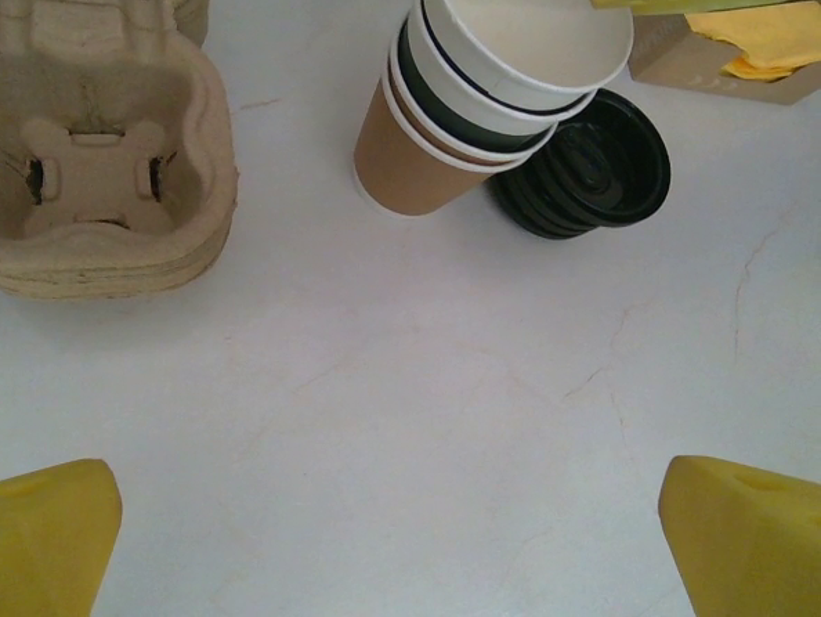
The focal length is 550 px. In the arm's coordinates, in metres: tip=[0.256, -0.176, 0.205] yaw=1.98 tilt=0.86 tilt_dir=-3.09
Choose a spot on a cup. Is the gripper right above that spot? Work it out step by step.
Cup: at (512, 15)
Spot straight below the gripper: (242, 480)
Gap right in the image: about 0.071 m
Gap up in the image: about 0.171 m
Image right, in the arm's axes = (cos(yaw), sin(yaw)) = (cos(1.98), sin(1.98)) = (-0.398, 0.917)
Image up, in the arm's axes = (-sin(yaw), cos(yaw)) = (-0.917, -0.398)
Move = gap right * image right + gap up * image up = 0.071 * (-0.398, 0.917) + 0.171 * (-0.917, -0.398) = (-0.185, -0.003) m
Goal = tip + move = (0.256, -0.176) + (-0.185, -0.003) = (0.071, -0.179) m
Distance to move = sqrt((-0.185)^2 + (-0.003)^2) = 0.185 m
Lined up (within 0.02 m)? 0.185 >= 0.02, so no
